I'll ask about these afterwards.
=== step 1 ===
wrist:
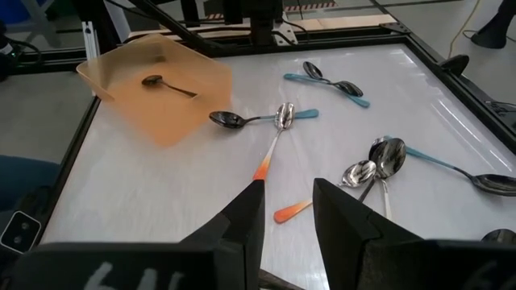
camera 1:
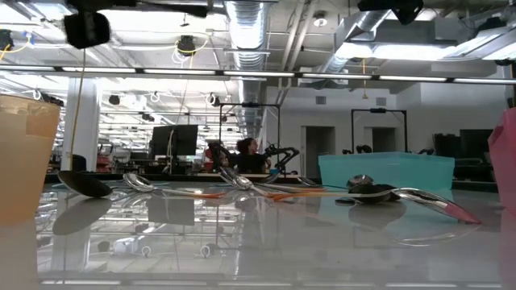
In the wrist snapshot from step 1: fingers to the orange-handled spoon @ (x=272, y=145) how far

approximately 13.2 inches

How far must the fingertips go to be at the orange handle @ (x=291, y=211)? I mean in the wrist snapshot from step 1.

approximately 10.4 inches

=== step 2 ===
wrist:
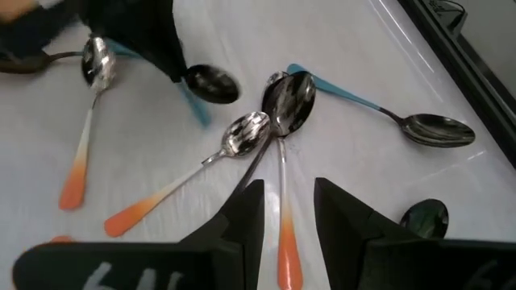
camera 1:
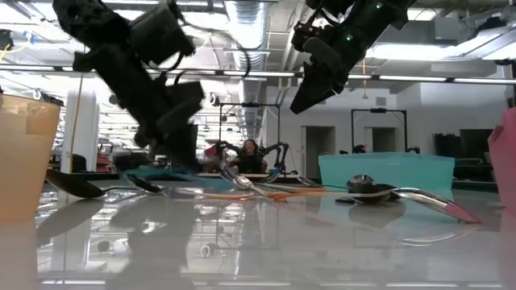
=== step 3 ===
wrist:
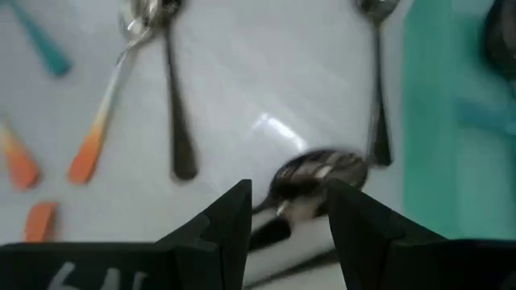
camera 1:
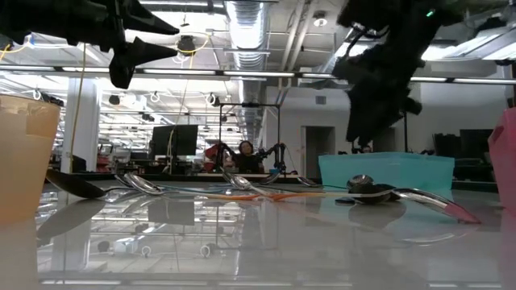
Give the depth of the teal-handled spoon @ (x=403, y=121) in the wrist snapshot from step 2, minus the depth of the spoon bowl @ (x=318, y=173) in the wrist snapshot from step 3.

4.6 inches

